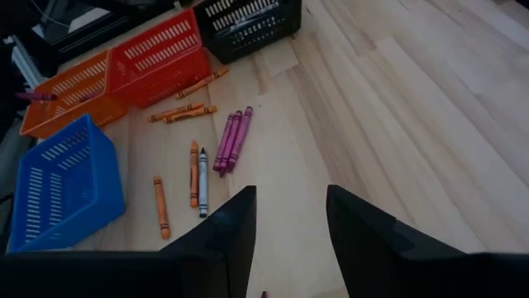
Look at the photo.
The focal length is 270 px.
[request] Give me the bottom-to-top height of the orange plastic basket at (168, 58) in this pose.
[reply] 5.5cm
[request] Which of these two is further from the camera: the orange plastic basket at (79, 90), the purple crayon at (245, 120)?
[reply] the orange plastic basket
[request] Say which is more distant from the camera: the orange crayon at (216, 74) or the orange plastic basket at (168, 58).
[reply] the orange plastic basket
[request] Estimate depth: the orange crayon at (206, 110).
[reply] 36.9cm
